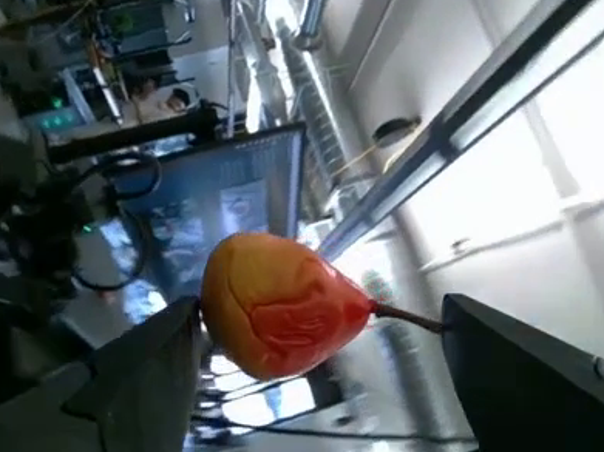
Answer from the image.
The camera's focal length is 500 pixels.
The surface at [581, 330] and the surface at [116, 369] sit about 121.9 inches from each other.
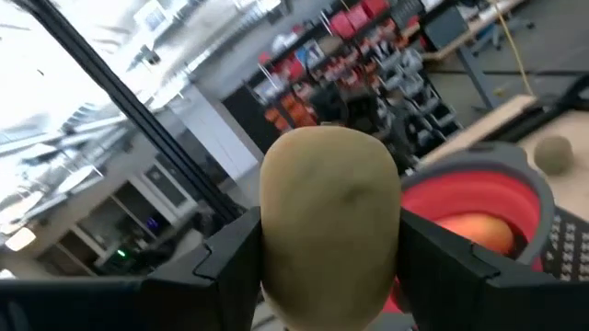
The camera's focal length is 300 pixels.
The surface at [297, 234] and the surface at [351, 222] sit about 0.6 inches from each other.
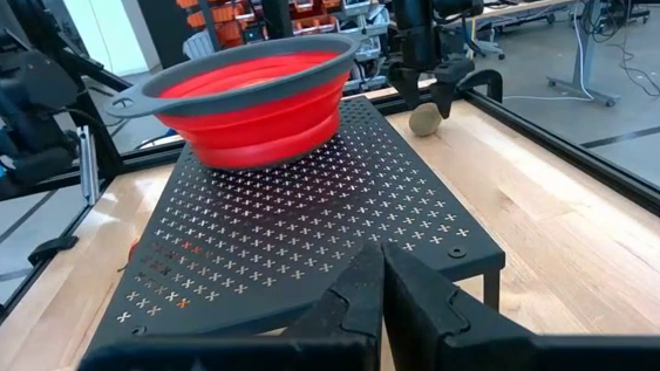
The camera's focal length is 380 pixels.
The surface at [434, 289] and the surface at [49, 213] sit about 128.5 inches from each other.
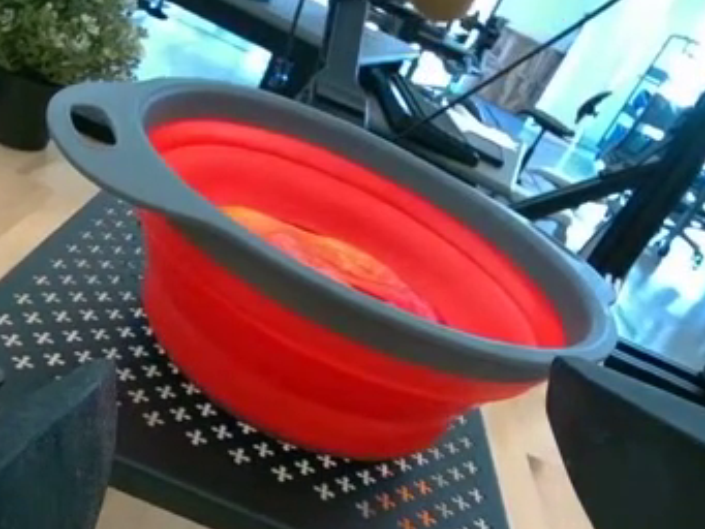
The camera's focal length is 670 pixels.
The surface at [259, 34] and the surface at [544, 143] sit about 172.7 inches from each other.
